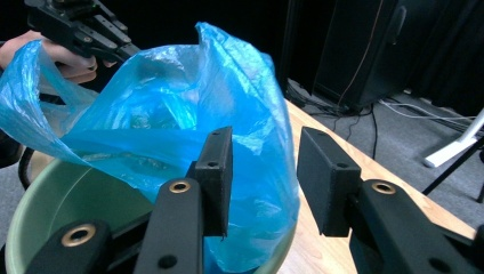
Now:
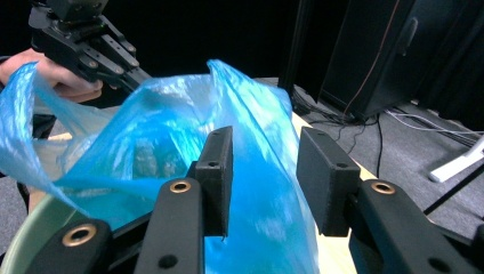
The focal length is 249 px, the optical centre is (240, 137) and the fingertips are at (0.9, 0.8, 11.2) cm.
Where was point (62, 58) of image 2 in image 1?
[58, 36]
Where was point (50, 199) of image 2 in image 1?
[58, 161]
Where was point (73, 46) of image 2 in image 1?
[68, 22]
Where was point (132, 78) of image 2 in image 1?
[126, 52]
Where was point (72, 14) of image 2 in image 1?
out of view
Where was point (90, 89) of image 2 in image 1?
[86, 67]
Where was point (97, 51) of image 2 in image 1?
[91, 29]
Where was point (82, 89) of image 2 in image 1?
[79, 67]
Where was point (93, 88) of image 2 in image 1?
[88, 65]
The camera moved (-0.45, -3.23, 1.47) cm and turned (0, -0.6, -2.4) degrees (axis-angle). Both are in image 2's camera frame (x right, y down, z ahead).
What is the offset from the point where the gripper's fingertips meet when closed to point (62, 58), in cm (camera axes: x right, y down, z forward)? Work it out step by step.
Same point in image 1: (58, 36)
Lens distortion: small
Without the rotation = (58, 36) rotated by (0, 0.6, 2.4) degrees = (66, 29)
Disparity in y = 29 − 58 = -29 px
Pixels from centre = 29 − 137 = -108 px
Depth = (focal length × move down − pixels from centre × move ahead) ÷ disparity = (249 × (-3.23) − (-108) × 1.47) ÷ (-29) = (-804.27 − (-158.76)) ÷ (-29) = -645.51 ÷ (-29) = 22.3 cm
Right of the camera ≈ -16.3 cm
Down from the camera ≈ -7.1 cm
From the fingertips = (right, down, depth) − fingertips = (-16.3, -7.1, 22.3) − (0.9, 0.8, 11.2) = (-17.2, -7.9, 11.1) cm
Between the fingers? no
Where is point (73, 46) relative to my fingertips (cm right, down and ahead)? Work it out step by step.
Same point in image 1: (68, 22)
Lens distortion: small
Without the rotation = (68, 22) rotated by (0, 0.6, 2.4) degrees = (77, 16)
Disparity in y = 16 − 46 = -30 px
Pixels from centre = 16 − 137 = -121 px
Depth = (focal length × move down − pixels from centre × move ahead) ÷ disparity = (249 × (-3.23) − (-121) × 1.47) ÷ (-30) = (-804.27 − (-177.87)) ÷ (-30) = -626.4 ÷ (-30) = 20.9 cm
Right of the camera ≈ -14.2 cm
Down from the camera ≈ -7.8 cm
From the fingertips = (right, down, depth) − fingertips = (-14.2, -7.8, 20.9) − (0.9, 0.8, 11.2) = (-15.1, -8.6, 9.7) cm
Between the fingers? no
